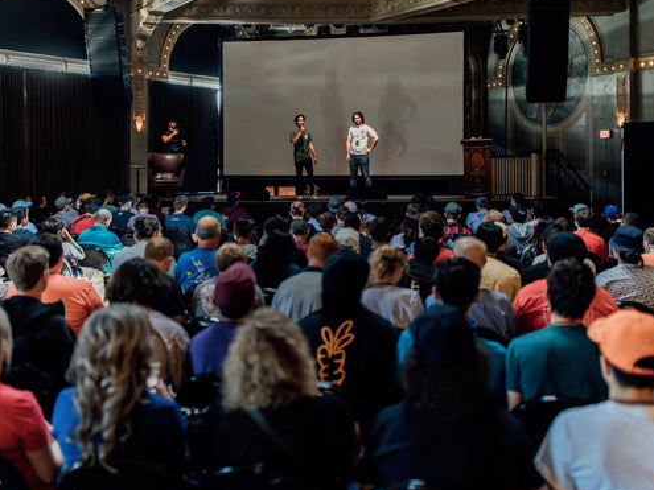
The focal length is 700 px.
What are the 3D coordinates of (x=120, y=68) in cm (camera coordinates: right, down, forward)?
(-366, -314, 1227)

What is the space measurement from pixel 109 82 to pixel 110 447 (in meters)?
11.8

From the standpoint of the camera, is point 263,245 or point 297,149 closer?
point 263,245

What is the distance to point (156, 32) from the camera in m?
14.8

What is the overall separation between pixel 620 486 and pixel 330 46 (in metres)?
13.6

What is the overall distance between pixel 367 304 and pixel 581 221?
2.92 m

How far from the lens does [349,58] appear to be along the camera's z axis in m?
14.4

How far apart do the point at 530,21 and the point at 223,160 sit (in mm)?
7727

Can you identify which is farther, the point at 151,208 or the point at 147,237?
the point at 151,208

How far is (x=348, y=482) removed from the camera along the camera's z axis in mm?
2124

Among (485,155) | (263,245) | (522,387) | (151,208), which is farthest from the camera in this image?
(485,155)

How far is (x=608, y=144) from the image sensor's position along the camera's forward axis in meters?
14.1

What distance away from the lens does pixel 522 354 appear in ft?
8.06

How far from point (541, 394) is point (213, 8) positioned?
12.6 metres

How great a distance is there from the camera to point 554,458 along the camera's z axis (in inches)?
72.3

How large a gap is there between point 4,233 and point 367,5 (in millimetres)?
10310

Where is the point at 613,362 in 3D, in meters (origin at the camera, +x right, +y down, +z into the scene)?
(0.74, 0.31, 1.83)

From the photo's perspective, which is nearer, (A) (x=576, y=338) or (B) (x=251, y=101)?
(A) (x=576, y=338)

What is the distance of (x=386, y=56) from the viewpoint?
14220 mm

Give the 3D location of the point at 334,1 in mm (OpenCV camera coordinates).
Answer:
(156, -4837, 13879)

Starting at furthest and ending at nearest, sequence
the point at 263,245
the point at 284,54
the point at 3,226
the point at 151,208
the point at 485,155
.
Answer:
the point at 284,54 > the point at 485,155 > the point at 151,208 > the point at 3,226 > the point at 263,245

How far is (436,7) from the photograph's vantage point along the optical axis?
12653mm

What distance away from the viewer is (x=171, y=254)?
3.97 metres
